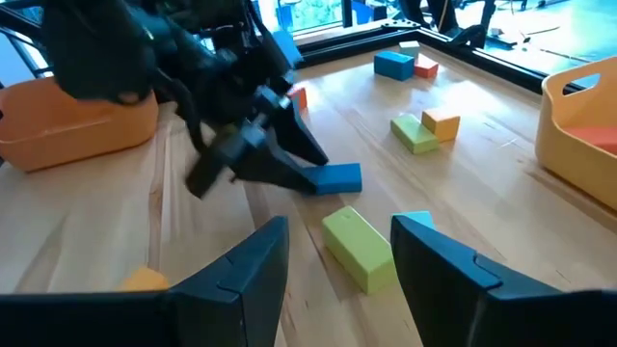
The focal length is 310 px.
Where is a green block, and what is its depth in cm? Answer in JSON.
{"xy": [359, 246], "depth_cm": 22.5}
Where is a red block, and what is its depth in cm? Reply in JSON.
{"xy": [427, 66], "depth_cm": 48.7}
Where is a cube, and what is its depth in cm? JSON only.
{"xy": [392, 64], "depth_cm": 49.3}
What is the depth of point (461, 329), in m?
0.065
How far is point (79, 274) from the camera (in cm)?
27.0
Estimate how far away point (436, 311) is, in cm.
7.5
